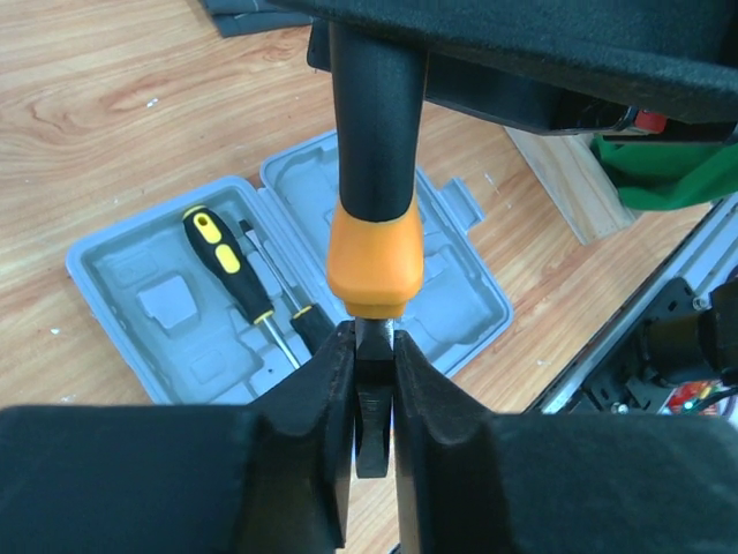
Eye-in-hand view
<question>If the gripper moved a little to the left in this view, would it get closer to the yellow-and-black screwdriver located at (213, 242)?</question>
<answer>yes</answer>
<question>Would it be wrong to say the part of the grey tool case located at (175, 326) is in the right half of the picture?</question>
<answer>yes</answer>
